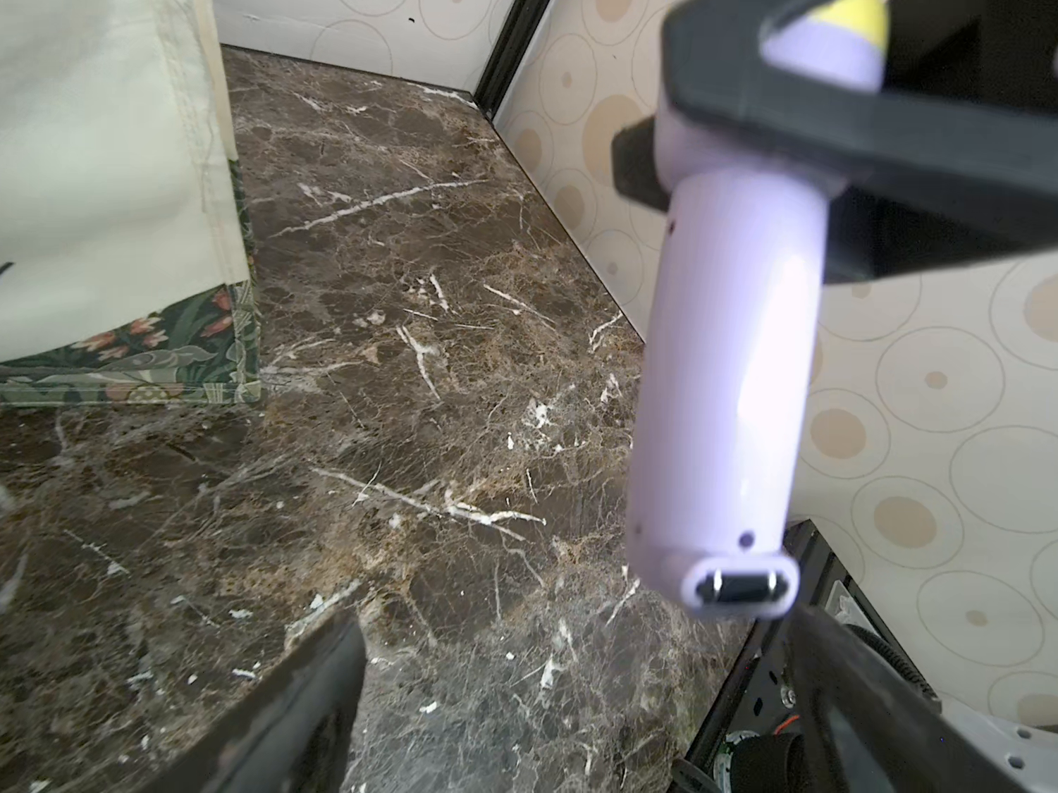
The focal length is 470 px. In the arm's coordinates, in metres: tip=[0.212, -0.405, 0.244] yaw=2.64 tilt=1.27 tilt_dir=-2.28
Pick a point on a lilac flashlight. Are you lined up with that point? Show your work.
Lilac flashlight: pixel (731, 359)
Where the gripper would land if lowered vertically: (318, 753)
Gap right in the picture ≈ 0.002 m
Gap up in the picture ≈ 0.034 m
Picture right, in the arm's axes = (cos(yaw), sin(yaw)) = (cos(2.64), sin(2.64)) = (-0.877, 0.481)
Picture up, in the arm's axes = (-sin(yaw), cos(yaw)) = (-0.481, -0.877)
Move = gap right × picture right + gap up × picture up = 0.002 × (-0.877, 0.481) + 0.034 × (-0.481, -0.877) = (-0.018, -0.029) m
Target = tip + move = (0.212, -0.405) + (-0.018, -0.029) = (0.194, -0.434) m
Distance to move = √((-0.018)² + (-0.029)²) = 0.034 m
Lined up (within 0.02 m)? 0.034 ≥ 0.02, so no
